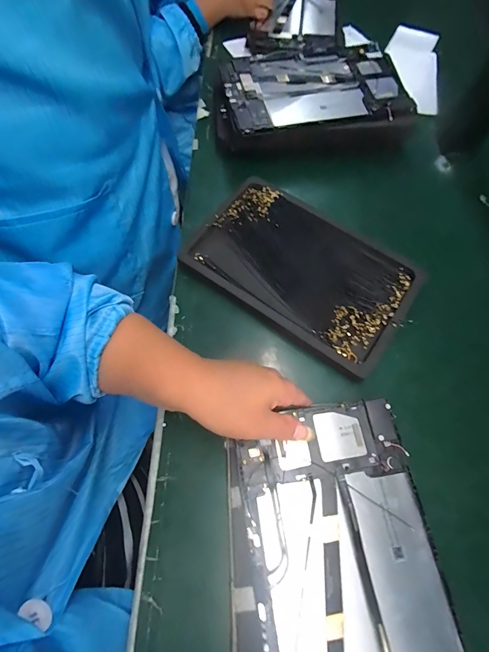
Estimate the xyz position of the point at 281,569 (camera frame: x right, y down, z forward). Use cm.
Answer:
(2.9, 19.5, 26.1)

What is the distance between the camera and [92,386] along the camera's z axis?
10.28 inches

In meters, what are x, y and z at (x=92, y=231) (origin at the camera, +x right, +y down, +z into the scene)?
(-0.161, -0.100, 0.344)

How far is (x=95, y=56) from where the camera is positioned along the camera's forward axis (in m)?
0.24

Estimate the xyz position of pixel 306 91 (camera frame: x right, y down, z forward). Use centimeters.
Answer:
(8.3, -31.5, 43.8)

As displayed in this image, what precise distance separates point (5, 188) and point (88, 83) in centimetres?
10.5

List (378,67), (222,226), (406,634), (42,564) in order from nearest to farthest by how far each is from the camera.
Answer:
(42,564) < (406,634) < (222,226) < (378,67)

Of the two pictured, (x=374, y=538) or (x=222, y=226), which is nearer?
(x=374, y=538)

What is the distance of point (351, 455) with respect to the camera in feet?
0.97

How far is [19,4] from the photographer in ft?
0.63

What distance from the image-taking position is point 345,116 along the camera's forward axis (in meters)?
0.42

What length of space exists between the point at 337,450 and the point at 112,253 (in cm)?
32.6

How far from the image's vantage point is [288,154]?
0.44 metres

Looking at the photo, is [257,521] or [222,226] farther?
[222,226]

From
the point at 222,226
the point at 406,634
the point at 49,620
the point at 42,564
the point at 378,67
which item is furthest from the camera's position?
the point at 378,67

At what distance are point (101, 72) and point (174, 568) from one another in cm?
41.0

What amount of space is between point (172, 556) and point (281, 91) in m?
0.55

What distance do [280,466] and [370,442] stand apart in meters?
0.09

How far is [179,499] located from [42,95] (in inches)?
13.48

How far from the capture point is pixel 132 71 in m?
0.28

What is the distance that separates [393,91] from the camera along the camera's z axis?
0.44 metres

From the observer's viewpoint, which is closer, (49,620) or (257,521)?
(49,620)

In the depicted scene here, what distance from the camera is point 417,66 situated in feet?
1.74
